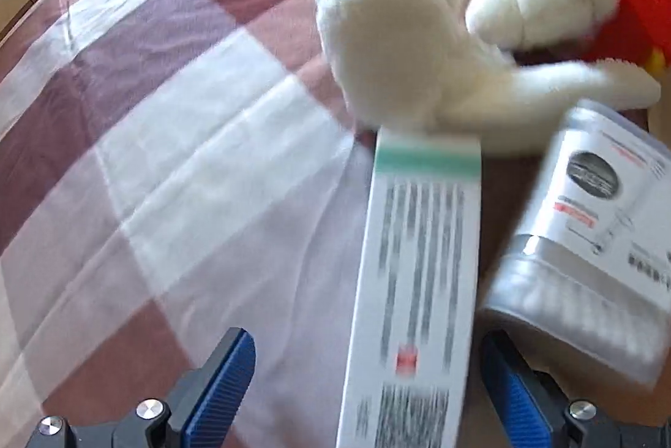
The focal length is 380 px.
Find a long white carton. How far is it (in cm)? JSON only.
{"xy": [416, 298], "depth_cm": 9.3}
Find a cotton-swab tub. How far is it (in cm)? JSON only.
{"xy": [606, 237], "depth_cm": 8.8}
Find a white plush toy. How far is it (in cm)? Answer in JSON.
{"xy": [404, 41], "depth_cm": 10.4}
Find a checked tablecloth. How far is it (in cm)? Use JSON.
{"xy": [141, 188], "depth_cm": 15.4}
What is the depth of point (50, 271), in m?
0.148
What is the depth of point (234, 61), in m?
0.168
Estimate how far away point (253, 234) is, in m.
0.142
